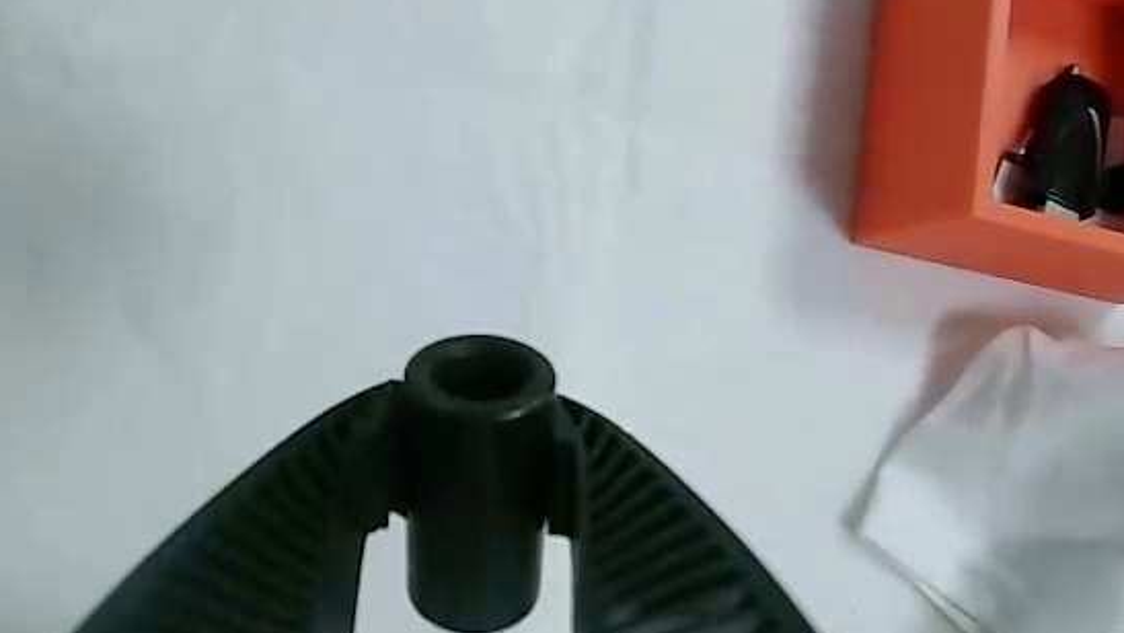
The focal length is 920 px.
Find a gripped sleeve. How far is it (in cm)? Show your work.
Pixel: (479, 502)
Edge pixels: (393, 485), (553, 485)
Size in the image = 553 - 393 = 160 px
Real size: about 2.2 cm
Distance = focal length * real size / size in the image = 920 * 2.2 / 160 = 12.7 cm
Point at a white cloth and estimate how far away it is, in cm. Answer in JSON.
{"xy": [1022, 471], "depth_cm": 26.1}
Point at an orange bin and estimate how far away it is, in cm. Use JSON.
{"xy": [981, 60], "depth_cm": 23.6}
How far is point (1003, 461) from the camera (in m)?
0.262
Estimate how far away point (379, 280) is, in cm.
24.0
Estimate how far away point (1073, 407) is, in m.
0.253
